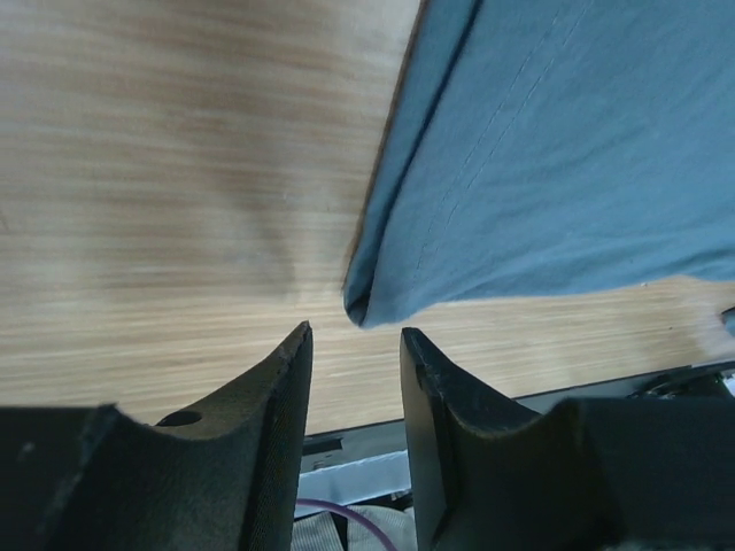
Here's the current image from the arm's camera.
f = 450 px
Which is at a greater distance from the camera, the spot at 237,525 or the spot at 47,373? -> spot at 47,373
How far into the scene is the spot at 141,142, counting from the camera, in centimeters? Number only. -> 8.8
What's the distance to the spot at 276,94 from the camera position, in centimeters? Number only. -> 8.7
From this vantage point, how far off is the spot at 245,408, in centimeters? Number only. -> 7.9
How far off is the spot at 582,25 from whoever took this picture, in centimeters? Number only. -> 9.1
